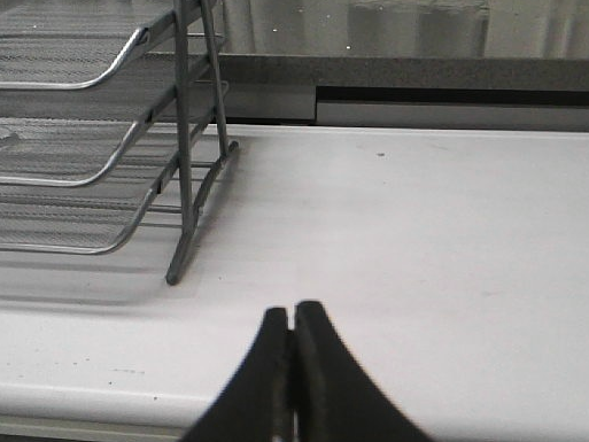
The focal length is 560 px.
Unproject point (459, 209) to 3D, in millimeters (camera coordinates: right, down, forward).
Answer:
(162, -12, 558)

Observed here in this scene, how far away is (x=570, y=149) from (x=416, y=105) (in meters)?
0.192

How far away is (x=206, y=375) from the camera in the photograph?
36.8cm

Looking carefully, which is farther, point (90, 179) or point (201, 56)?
point (201, 56)

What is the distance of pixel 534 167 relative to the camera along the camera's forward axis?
642 mm

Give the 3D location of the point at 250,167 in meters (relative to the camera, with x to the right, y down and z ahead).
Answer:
(-0.050, -0.062, 0.644)

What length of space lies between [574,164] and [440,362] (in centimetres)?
38.4

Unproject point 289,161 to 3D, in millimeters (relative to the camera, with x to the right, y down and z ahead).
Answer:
(-5, -70, 657)

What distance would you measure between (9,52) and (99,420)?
311mm

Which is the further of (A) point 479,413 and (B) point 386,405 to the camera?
(A) point 479,413

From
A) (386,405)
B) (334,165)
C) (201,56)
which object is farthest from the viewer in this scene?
(334,165)

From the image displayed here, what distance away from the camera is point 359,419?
2.89 inches

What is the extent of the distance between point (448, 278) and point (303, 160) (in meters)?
0.258

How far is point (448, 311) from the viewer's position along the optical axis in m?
0.423

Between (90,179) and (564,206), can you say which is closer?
(90,179)

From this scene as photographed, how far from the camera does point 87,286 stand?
44.8 centimetres

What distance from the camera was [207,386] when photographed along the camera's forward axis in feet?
1.181

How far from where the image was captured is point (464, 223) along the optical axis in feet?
1.759

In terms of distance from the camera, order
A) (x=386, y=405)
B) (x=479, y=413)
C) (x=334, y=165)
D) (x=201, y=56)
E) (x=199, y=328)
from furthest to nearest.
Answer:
(x=334, y=165) > (x=201, y=56) > (x=199, y=328) > (x=479, y=413) > (x=386, y=405)

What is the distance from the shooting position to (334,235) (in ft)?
1.692

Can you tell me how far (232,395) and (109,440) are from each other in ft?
1.049

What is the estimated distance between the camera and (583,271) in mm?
468

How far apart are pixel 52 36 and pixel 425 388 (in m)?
0.441
